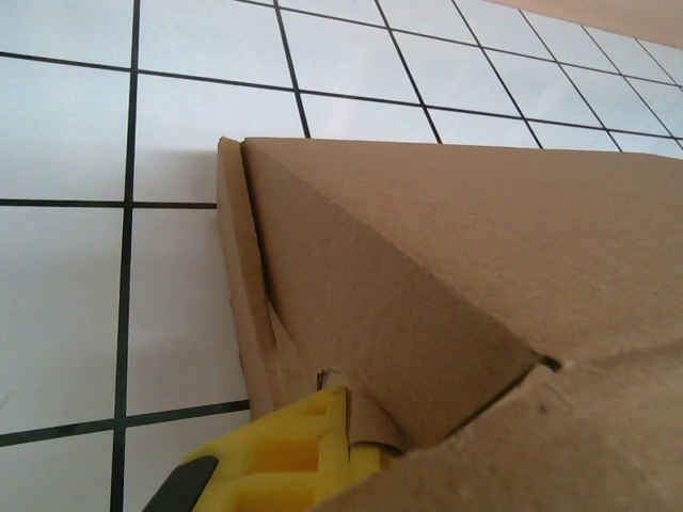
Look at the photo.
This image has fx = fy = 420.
1. What distance is the point at (654, 126) from the camera at? Answer in millimetres. A rough figure will do.
I'd say 428 millimetres.
2. For this image, determine the depth of the point at (118, 225). Answer in millimetres. A rough figure will do.
Roughly 193 millimetres.
3. For the point at (27, 141) and the point at (444, 368), which is farther from the camera?
The point at (27, 141), I'd say.
4. Distance of the point at (248, 385) from camera < 80 millimetres? Write 1 for yes and 0 for no.
0
5. What's the depth to the point at (123, 280)? Answer in millimetres. A rough figure will do.
Roughly 180 millimetres.
6. So how far is the point at (482, 344) from the point at (654, 126)? Answer in millimetres. A rough figure will do.
Around 494 millimetres, point to point.
7. Estimate how far from the lens the point at (482, 344) is. Answer in millimetres. A rough figure will do.
That's 64 millimetres.
8. How long would a straight line from the point at (444, 368) to the point at (123, 280) be? Answer in millimetres. A rough figure will do.
Close to 156 millimetres.
